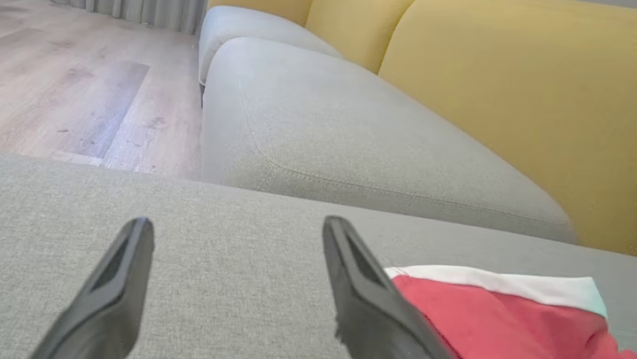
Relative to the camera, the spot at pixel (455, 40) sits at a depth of 1.29 metres.
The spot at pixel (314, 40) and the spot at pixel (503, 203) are 1.45 metres apart.
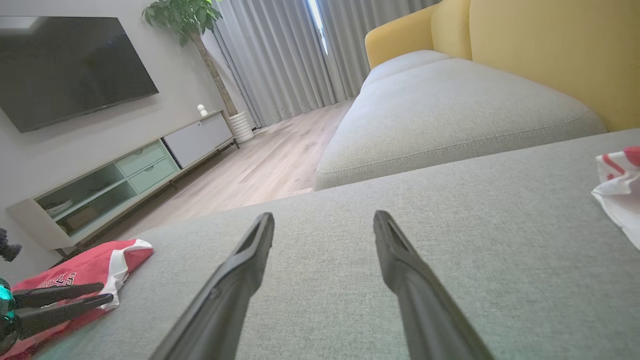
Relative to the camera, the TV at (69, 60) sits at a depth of 1.78 metres.
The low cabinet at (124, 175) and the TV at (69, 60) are 1.00 metres apart.
